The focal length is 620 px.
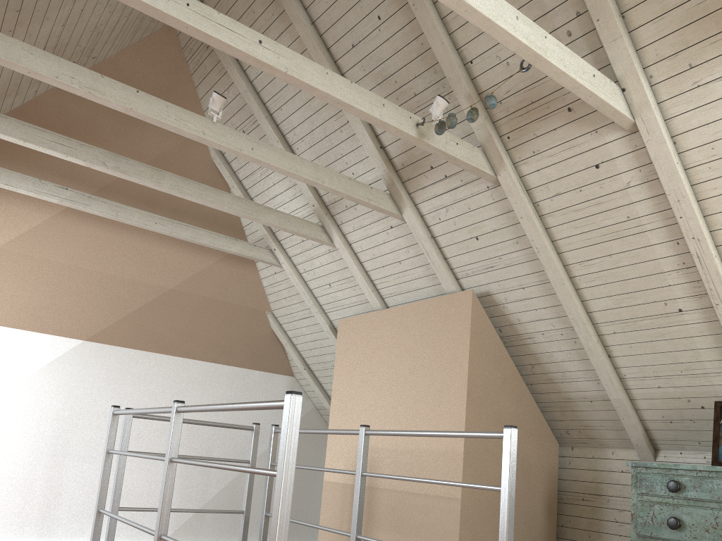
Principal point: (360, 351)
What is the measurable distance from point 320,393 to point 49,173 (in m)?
2.33

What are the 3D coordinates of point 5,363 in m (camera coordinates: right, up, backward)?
(-2.15, -0.07, -3.74)

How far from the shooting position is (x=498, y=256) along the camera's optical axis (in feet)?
9.42

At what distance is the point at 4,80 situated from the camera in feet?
9.23

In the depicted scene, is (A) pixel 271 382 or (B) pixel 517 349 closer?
(B) pixel 517 349

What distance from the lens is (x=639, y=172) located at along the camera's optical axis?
2.22 metres

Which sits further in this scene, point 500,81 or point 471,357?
point 471,357

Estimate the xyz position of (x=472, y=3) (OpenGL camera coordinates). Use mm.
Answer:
(294, 916, -1634)

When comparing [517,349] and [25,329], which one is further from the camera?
[25,329]

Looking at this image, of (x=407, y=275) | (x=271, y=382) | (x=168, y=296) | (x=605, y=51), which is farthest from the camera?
(x=271, y=382)

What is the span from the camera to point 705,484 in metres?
2.22

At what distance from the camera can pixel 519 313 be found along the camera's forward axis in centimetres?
300

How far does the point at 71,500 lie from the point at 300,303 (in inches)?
75.3

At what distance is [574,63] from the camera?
6.23ft

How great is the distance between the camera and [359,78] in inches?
109

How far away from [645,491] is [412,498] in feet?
3.65

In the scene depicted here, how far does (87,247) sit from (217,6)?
1.58 metres

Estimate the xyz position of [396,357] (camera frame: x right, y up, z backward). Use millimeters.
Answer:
(195, -35, -3387)

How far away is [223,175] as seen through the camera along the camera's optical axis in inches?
150

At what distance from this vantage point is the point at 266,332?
15.1 ft

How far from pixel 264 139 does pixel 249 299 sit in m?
1.29

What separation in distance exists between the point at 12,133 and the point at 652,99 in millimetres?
2474

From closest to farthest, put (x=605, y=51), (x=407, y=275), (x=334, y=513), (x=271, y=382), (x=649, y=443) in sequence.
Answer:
(x=605, y=51)
(x=649, y=443)
(x=407, y=275)
(x=334, y=513)
(x=271, y=382)
